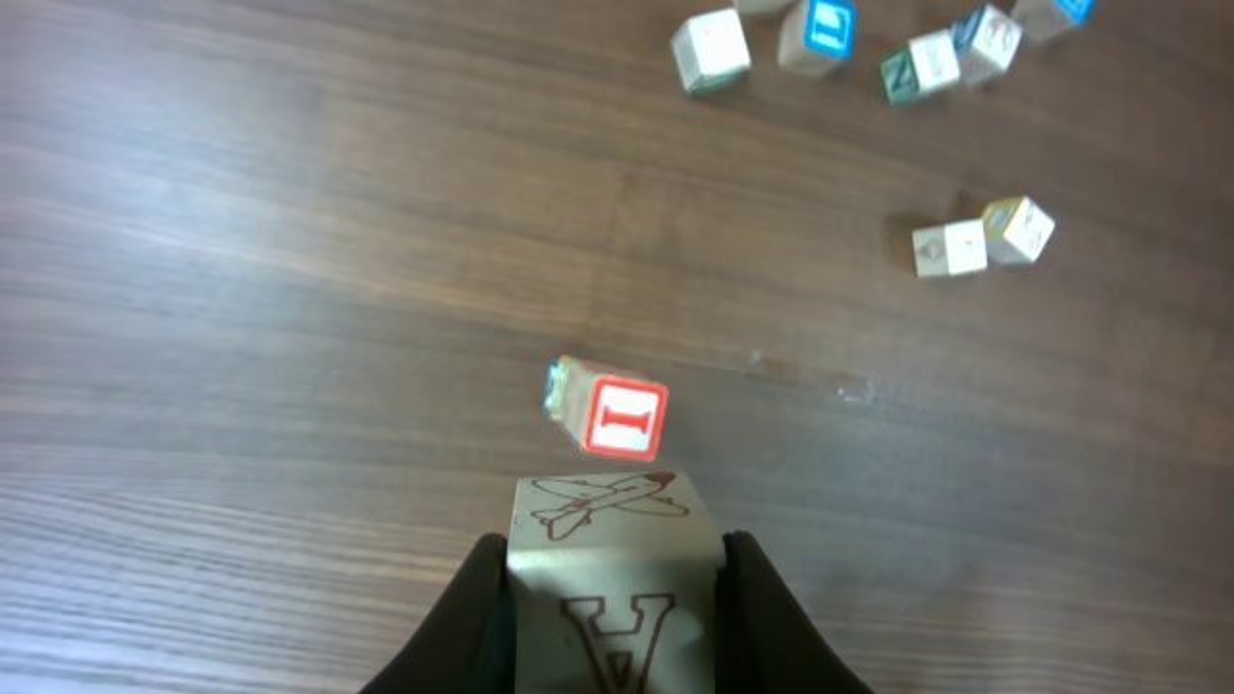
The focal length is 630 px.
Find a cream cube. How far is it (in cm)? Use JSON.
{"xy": [1017, 222], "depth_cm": 38.7}
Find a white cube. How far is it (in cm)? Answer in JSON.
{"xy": [708, 41], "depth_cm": 33.5}
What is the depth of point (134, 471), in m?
0.306
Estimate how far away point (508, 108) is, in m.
0.341
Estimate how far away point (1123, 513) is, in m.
0.461
